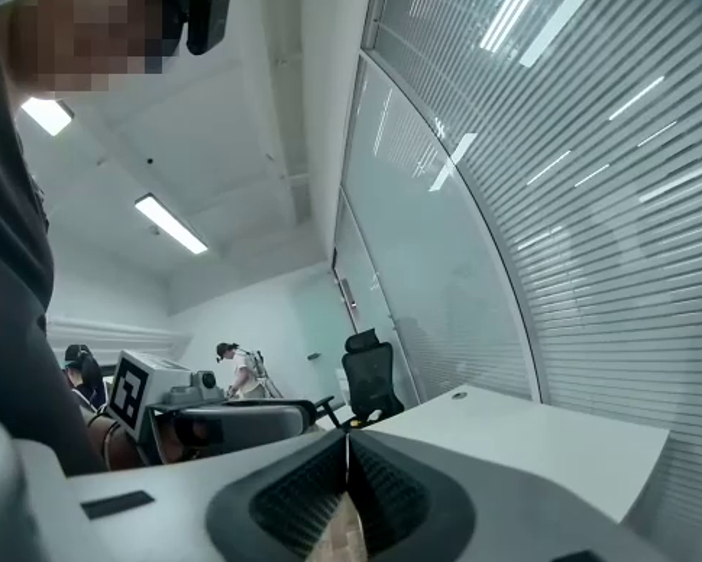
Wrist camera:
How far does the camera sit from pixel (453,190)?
I'd estimate 69.8 centimetres.
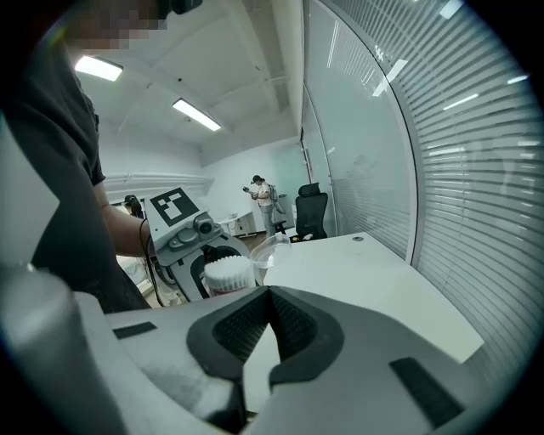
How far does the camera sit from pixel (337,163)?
I'd estimate 100.1 centimetres.
